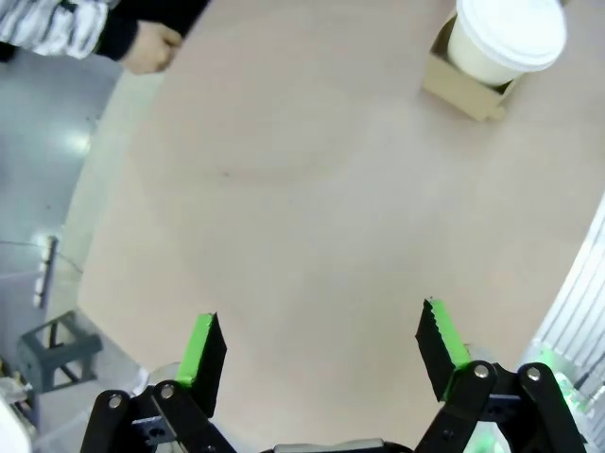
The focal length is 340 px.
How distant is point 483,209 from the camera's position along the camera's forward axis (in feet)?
1.152

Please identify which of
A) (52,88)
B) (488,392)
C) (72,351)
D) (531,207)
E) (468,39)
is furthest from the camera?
(52,88)

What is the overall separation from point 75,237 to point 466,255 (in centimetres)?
195.0

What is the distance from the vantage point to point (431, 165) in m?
0.364

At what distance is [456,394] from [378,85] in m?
0.369

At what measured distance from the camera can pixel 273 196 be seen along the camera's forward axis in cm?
41.0

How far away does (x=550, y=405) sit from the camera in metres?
0.071

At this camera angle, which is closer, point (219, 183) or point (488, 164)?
point (488, 164)

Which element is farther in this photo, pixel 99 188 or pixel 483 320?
pixel 99 188

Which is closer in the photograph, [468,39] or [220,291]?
[468,39]

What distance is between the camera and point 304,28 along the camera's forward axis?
39.3 centimetres

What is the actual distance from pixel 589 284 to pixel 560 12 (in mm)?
463

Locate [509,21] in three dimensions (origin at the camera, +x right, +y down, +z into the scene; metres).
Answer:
(0.149, -0.151, 0.180)

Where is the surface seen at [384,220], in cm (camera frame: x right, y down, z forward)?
(9.2, -1.3, 37.9)

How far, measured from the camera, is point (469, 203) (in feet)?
1.165

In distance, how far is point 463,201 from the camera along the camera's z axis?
357mm

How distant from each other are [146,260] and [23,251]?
218.1cm

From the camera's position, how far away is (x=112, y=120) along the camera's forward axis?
1517mm

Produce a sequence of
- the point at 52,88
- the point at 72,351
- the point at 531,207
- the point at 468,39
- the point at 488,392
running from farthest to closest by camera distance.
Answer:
the point at 52,88 → the point at 72,351 → the point at 531,207 → the point at 468,39 → the point at 488,392

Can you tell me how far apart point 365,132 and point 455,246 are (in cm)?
16.6

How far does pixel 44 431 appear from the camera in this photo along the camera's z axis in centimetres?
200.1

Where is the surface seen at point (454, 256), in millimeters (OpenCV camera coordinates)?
(172, 28, 361)

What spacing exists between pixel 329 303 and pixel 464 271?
162 mm
